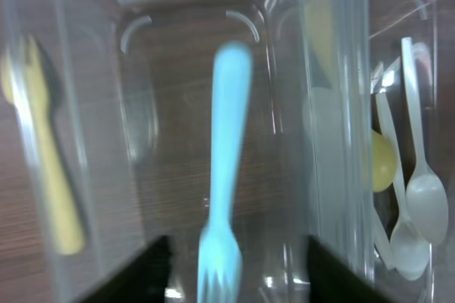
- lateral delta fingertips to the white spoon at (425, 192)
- The arm's lateral step to align the jaws with the white spoon at (425, 192) is 161 mm to the right.
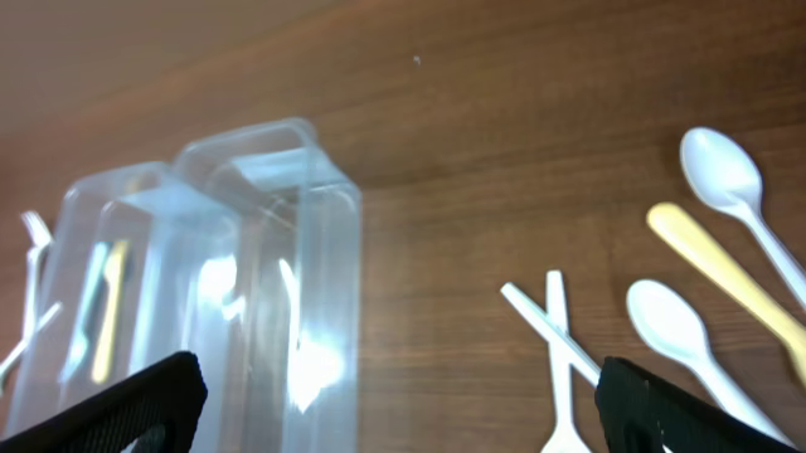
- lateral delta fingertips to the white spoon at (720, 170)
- The arm's lateral step to align the jaws with the white spoon at (720, 170) is 209 mm to the right.
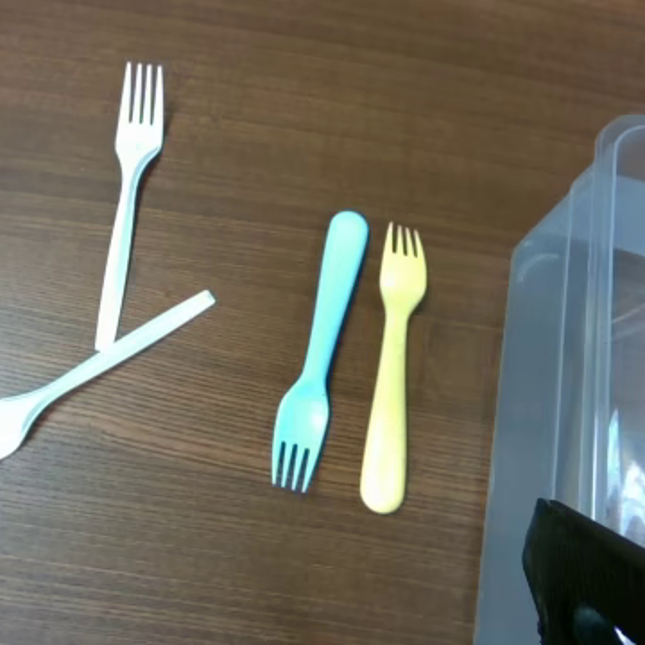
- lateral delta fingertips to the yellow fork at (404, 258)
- The arm's lateral step to align the jaws with the yellow fork at (404, 258) is 84 mm to the right.
